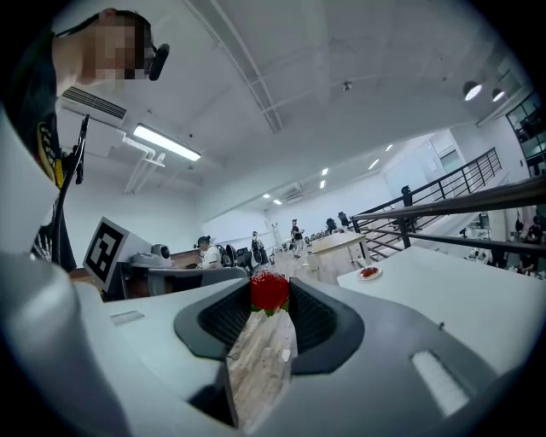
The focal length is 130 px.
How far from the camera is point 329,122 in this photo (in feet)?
7.803

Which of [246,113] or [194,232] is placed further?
[194,232]

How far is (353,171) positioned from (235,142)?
5.045 metres

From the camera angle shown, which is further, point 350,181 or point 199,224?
point 350,181

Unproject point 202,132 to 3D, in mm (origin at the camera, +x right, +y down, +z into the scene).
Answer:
(-1369, -1659, 2086)

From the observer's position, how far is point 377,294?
1.452ft

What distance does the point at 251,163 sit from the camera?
298.0cm

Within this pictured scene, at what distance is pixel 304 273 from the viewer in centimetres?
310.5

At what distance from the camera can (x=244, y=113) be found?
2016 millimetres

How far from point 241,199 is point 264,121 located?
6.113 feet

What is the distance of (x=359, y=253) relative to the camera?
239.0 cm

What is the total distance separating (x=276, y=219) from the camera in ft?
19.385

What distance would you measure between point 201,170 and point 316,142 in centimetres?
297.2

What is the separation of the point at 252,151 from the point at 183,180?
199.7cm

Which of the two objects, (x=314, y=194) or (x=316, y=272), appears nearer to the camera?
(x=316, y=272)

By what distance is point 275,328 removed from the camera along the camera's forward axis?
54.59 inches

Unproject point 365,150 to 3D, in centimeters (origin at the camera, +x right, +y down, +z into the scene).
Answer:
(203.1, -142.2, 221.9)

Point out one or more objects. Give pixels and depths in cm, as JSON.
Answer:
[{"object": "red strawberry", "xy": [270, 290], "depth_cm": 8.8}, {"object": "plate", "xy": [368, 274], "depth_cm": 61.0}]
